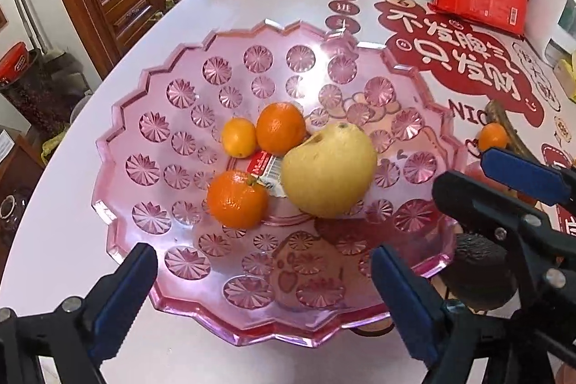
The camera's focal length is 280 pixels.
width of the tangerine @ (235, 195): 4.3 cm.
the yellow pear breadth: 6.8 cm.
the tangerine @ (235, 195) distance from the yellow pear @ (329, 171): 6.5 cm.
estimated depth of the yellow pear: 17.3 cm.
